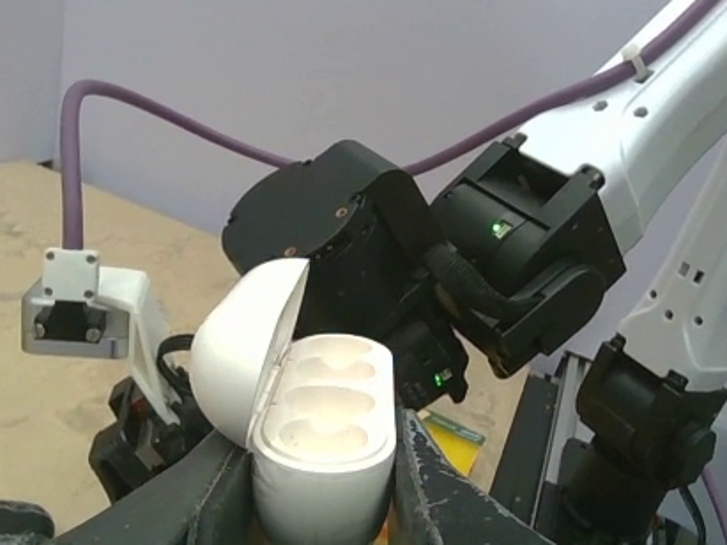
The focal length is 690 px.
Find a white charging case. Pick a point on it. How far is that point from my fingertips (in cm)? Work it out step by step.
Where the fingertips would meet: at (326, 426), depth ≈ 14.8 cm
White charging case: at (308, 402), depth ≈ 11.9 cm
Forward = object depth - fingertip depth = 11.9 - 14.8 = -2.9 cm
Right of the fingertips ≈ -0.2 cm
Down from the fingertips ≈ -0.9 cm
Straight-line distance = √(forward² + right² + down²) = √((-2.9)² + (-0.2)² + (-0.9)²) = 3.0 cm
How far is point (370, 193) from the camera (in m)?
0.232
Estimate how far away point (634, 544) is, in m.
0.497
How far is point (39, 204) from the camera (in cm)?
79.1
